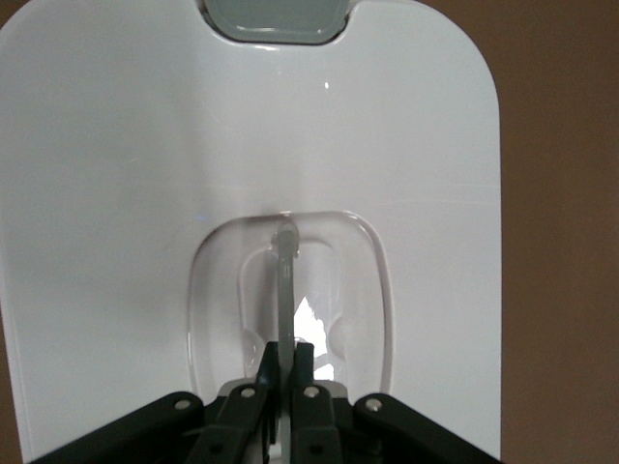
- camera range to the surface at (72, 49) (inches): 5.7
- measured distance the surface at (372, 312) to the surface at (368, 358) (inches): 0.9
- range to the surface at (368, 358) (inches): 7.4
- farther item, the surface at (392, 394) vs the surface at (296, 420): surface at (392, 394)
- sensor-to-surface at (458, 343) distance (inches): 7.9
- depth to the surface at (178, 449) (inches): 4.2
